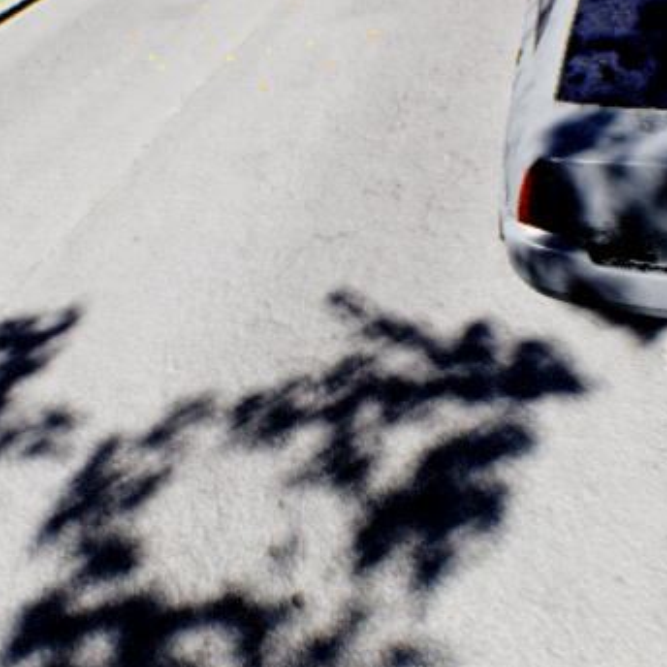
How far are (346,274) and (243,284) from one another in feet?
2.20

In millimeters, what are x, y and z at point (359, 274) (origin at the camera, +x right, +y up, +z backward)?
(160, 395, -3934)

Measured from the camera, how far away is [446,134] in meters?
4.87

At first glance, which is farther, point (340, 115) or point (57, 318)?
point (340, 115)

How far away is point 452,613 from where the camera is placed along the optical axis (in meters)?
2.63

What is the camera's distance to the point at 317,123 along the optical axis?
5.25 meters

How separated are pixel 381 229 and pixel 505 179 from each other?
3.80 ft

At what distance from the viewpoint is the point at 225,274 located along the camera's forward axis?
409 cm

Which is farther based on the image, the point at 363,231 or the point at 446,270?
the point at 363,231

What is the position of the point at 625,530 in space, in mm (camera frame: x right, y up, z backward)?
(1193, -783, -2760)

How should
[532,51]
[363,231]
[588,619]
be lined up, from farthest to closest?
[363,231], [532,51], [588,619]

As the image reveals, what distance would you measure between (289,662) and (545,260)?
202cm

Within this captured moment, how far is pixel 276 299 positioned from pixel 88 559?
5.65 feet

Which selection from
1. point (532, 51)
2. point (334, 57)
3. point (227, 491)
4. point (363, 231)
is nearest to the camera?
point (227, 491)

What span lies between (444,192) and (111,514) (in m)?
2.94

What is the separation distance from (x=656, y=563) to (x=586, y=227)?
1.38 metres

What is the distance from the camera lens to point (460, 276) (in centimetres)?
382

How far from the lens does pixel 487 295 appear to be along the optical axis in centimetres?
369

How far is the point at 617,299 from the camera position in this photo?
2.98m

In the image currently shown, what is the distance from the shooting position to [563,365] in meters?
3.32

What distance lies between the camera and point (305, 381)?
344 cm

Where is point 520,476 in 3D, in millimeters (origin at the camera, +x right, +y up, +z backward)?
(834, -616, -2959)
